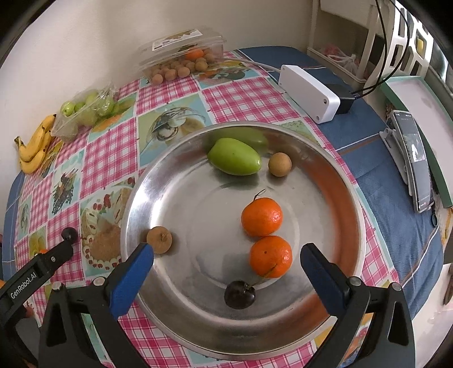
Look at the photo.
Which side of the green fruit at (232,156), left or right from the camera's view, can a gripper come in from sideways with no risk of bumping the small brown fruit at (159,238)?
right
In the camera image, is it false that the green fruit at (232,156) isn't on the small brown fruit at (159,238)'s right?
yes
